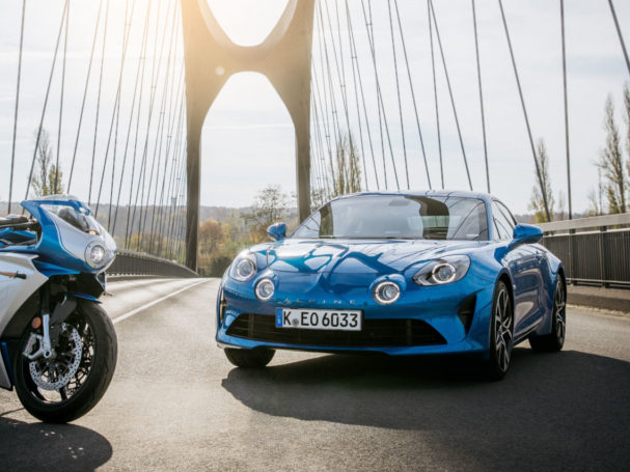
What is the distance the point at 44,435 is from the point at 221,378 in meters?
1.78

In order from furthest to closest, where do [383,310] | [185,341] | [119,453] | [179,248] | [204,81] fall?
1. [179,248]
2. [204,81]
3. [185,341]
4. [383,310]
5. [119,453]

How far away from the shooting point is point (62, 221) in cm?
430

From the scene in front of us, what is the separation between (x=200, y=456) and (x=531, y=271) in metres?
3.86

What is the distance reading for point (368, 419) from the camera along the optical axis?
4.40 m

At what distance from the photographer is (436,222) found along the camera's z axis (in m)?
6.72

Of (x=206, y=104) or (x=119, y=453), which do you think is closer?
(x=119, y=453)

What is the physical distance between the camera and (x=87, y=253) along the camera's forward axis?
13.9ft

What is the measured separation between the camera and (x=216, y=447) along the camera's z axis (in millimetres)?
3776

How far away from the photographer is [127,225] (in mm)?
39611

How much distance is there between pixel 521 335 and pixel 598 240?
25.6ft

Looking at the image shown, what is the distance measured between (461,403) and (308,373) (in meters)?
1.30

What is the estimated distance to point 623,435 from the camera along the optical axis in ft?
13.5

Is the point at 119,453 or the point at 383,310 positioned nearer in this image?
the point at 119,453

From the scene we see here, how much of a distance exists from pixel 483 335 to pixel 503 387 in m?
0.32

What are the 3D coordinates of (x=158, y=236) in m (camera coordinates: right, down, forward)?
(-9.03, 0.00, 52.63)

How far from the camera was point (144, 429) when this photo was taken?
162 inches

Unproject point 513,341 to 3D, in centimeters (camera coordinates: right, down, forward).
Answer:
(128, 68, 609)

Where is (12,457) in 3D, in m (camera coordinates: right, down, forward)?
(-1.19, 0.88, 3.58)

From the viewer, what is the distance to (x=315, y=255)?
592 centimetres

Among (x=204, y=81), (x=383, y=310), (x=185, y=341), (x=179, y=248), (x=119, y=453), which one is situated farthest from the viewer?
(x=179, y=248)

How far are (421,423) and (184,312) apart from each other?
24.4 feet

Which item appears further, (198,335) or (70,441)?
(198,335)
